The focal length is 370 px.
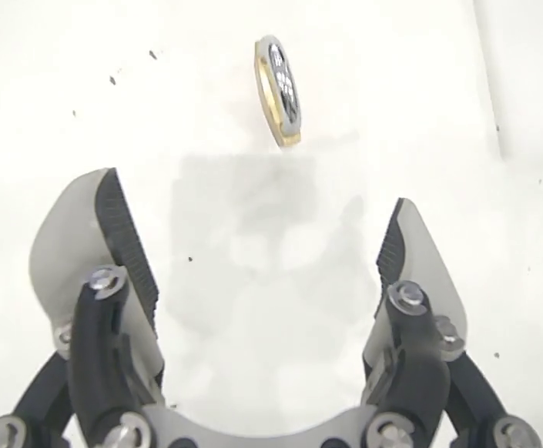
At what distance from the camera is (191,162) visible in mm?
187

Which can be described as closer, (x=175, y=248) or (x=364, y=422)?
(x=364, y=422)

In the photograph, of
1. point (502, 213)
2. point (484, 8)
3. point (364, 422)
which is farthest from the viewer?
point (502, 213)

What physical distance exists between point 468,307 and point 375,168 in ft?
0.32

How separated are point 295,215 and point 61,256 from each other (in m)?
0.12

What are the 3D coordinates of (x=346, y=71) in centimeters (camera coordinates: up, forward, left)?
(7.6, 17.9, -3.7)

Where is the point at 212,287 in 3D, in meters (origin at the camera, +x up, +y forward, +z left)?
(-0.034, 0.202, 0.032)

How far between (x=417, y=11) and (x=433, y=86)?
0.122 feet

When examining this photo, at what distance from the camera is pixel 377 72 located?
17.9cm

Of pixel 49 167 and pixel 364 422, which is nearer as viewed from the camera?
pixel 364 422

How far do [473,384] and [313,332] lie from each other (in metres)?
0.13

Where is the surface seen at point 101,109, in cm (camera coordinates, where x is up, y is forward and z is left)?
(5.7, 18.0, 8.6)

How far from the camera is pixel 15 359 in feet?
0.68

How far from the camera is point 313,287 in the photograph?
0.667 ft

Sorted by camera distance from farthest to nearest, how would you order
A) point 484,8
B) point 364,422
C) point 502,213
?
point 502,213, point 484,8, point 364,422

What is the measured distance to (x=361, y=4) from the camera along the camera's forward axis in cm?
17.2

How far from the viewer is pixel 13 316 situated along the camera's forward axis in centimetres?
20.2

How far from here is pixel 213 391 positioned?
0.21 metres

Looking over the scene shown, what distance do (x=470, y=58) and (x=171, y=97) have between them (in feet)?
0.50

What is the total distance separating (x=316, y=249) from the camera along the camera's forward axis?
0.20 metres

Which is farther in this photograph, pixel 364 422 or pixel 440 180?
pixel 440 180

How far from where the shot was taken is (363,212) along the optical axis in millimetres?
195

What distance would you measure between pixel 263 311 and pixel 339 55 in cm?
14.0
